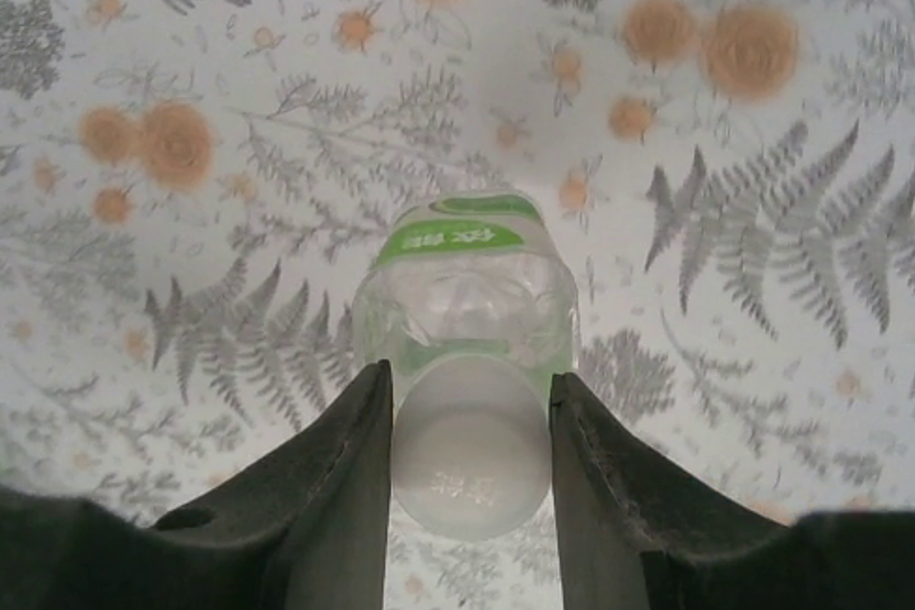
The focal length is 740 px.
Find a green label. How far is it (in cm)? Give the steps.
Position in the image: (436, 236)
Edge pixels: (383, 245), (508, 228)
Size in the image = √((508 - 383)² + (245 - 228)²) = 126 px
Actual size ≈ 3.2 cm
Distance from the camera = focal length × actual size / size in the image = 740 × 3.2 / 126 = 18.8 cm
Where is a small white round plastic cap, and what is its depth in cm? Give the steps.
Position in the image: (470, 457)
Edge pixels: (470, 356), (470, 539)
Size in the image = 539 - 356 = 183 px
Actual size ≈ 3.5 cm
Distance from the camera = focal length × actual size / size in the image = 740 × 3.5 / 183 = 14.2 cm
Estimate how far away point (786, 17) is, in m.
0.312
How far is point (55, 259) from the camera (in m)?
0.429
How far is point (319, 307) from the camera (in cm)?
39.7
